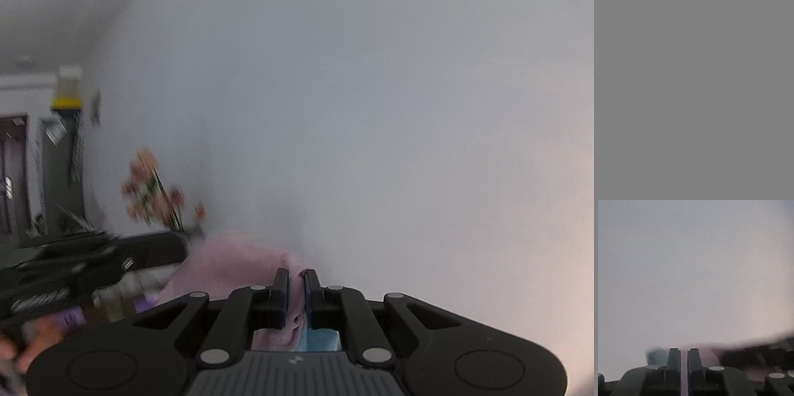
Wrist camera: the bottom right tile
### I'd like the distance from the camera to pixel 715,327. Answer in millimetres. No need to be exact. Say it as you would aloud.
eight hundred six millimetres

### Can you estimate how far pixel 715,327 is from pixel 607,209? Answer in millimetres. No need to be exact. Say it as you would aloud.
four hundred forty-two millimetres

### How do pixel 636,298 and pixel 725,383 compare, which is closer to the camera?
pixel 725,383

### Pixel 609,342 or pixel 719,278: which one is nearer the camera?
pixel 609,342

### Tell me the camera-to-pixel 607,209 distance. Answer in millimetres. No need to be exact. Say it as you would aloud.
six hundred fifty-three millimetres

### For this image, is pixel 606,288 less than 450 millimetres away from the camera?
no

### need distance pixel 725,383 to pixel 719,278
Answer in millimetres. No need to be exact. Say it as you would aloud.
seven hundred fifteen millimetres

